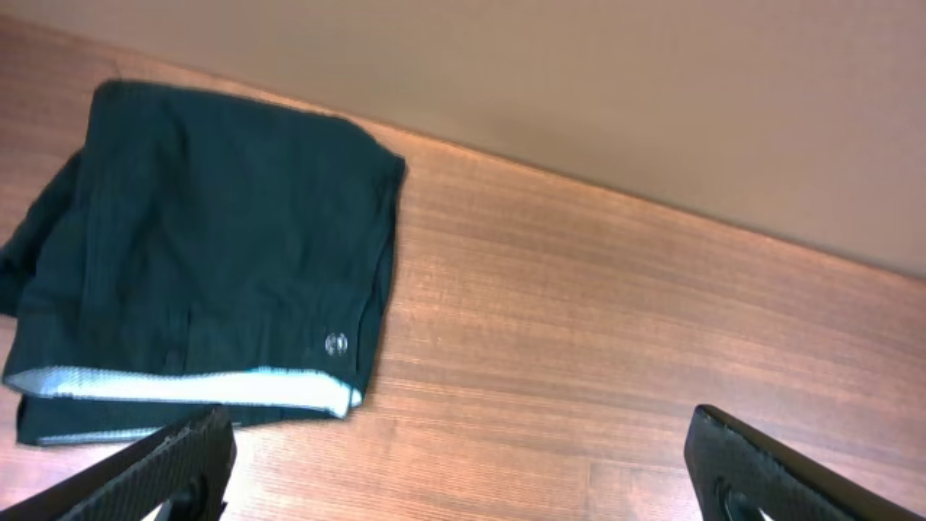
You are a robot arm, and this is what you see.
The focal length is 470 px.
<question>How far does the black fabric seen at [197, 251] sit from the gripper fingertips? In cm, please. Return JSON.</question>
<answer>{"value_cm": 31.8}</answer>
